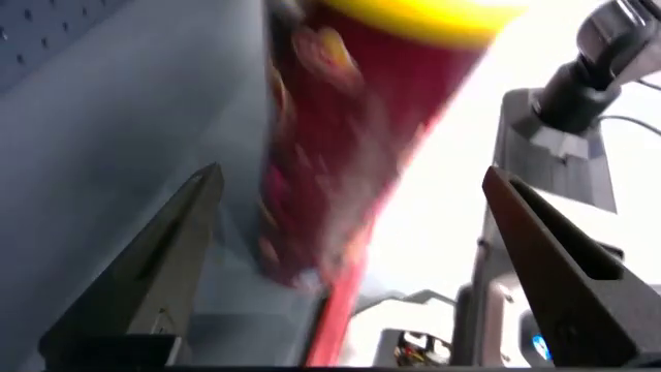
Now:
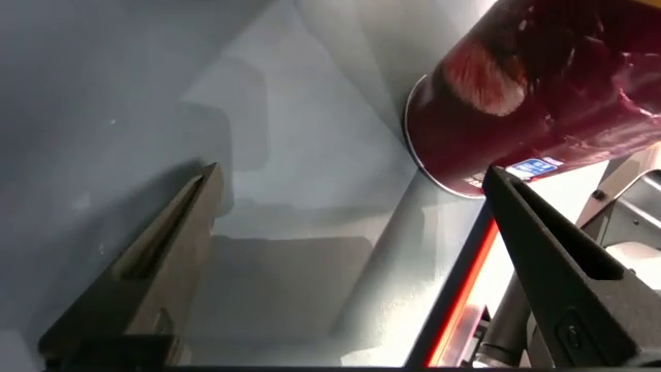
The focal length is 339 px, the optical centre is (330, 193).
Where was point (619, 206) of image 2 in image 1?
[494, 245]
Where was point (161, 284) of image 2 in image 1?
on the gripper
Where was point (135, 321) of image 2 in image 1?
on the gripper
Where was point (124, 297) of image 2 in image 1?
on the gripper
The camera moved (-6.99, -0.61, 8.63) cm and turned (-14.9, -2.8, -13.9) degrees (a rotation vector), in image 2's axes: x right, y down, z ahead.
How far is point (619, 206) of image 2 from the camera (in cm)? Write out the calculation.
In image 1: (494, 245)
Lens distortion: small
Corrected for the turn = (494, 245) rotated by (14.9, 2.8, 13.9) degrees = (504, 197)
Parallax in x = 504 - 619 = -115 px
Pixels from centre = 504 - 330 = 174 px
Depth = (focal length × move right - pixels from centre × move ahead) / parallax = (339 × (-6.99) - 174 × 8.63) / (-115) = (-2369.61 - 1501.62) / (-115) = -3871.23 / (-115) = 33.7 cm
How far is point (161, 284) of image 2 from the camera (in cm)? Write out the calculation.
In image 1: it moves with the camera, so can't triangulate
Depth by eye ≈ 8.1 cm
